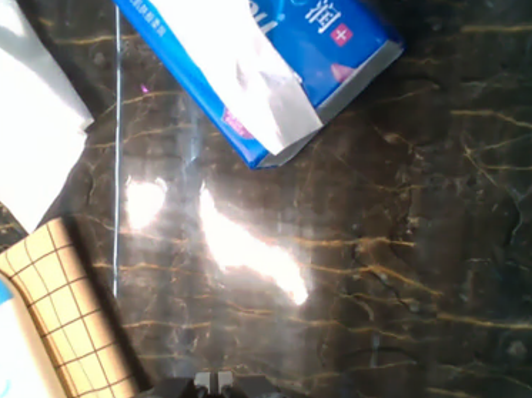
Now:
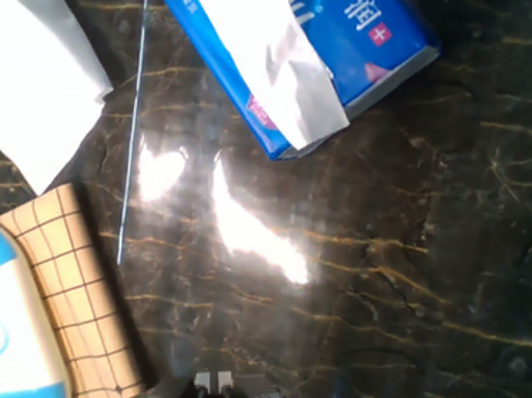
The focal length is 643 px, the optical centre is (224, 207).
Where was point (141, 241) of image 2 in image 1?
[135, 268]
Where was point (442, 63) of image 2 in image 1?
[407, 59]
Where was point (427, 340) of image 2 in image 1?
[425, 333]
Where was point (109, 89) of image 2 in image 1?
[89, 120]
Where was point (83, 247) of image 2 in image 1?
[77, 279]
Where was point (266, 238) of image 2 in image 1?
[256, 250]
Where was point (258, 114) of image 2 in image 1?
[234, 126]
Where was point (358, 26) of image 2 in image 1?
[320, 29]
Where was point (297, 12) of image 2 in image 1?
[260, 22]
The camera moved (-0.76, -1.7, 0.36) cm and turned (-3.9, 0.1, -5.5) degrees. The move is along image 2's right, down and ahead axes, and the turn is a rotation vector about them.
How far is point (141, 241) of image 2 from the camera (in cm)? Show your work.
Same point in image 1: (135, 268)
Lens distortion: small
Corrected for the turn = (135, 268) rotated by (3.9, -0.1, 5.5) degrees = (131, 215)
Shift in y = 215 − 241 = -26 px
Pixels from centre = 215 − 207 = 8 px
Depth = (focal length × move down − pixels from centre × move ahead) ÷ shift = (643 × (-1.7) − 8 × 0.36) ÷ (-26) = (-1093.1 − 2.88) ÷ (-26) = -1095.98 ÷ (-26) = 42.2 cm
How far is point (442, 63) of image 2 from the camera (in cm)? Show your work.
Same point in image 1: (407, 59)
Lens distortion: small
Corrected for the turn = (407, 59) rotated by (3.9, -0.1, 5.5) degrees = (425, 31)
Shift in y = 31 − 63 = -32 px
Pixels from centre = 31 − 207 = -176 px
Depth = (focal length × move down − pixels from centre × move ahead) ÷ shift = (643 × (-1.7) − (-176) × 0.36) ÷ (-32) = (-1093.1 − (-63.36)) ÷ (-32) = -1029.74 ÷ (-32) = 32.2 cm
